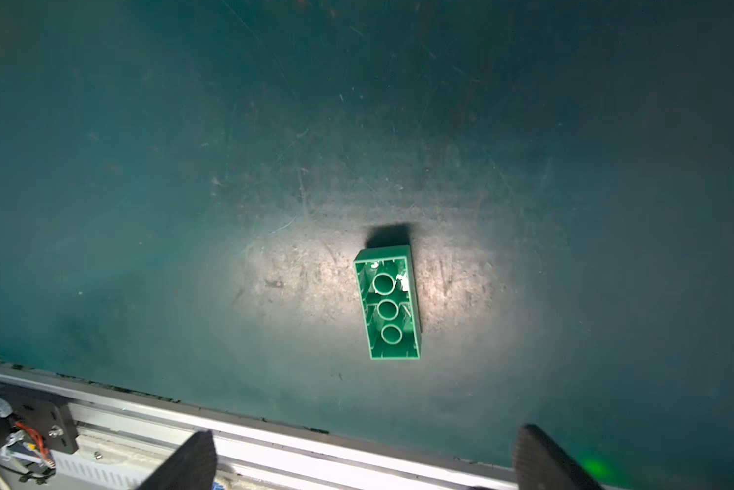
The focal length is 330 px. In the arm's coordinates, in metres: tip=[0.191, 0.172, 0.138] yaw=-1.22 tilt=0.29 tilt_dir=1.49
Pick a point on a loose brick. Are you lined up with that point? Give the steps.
Loose brick: pixel (388, 309)
Going straight down, the gripper lands at: (396, 287)
Offset right in the image ≈ -0.004 m
Offset up in the image ≈ -0.014 m
Image right, in the arm's axes = (cos(yaw), sin(yaw)) = (cos(-1.22), sin(-1.22)) = (0.344, -0.939)
Image up, in the arm's axes = (-sin(yaw), cos(yaw)) = (0.939, 0.344)
Move = offset right * image right + offset up * image up = -0.004 * (0.344, -0.939) + (-0.014) * (0.939, 0.344) = (-0.015, -0.001) m
New position = tip + move = (0.191, 0.172) + (-0.015, -0.001) = (0.176, 0.171) m
Distance to move = sqrt((-0.015)^2 + (-0.001)^2) = 0.015 m
Lined up (within 0.02 m)? 0.015 < 0.02, so yes
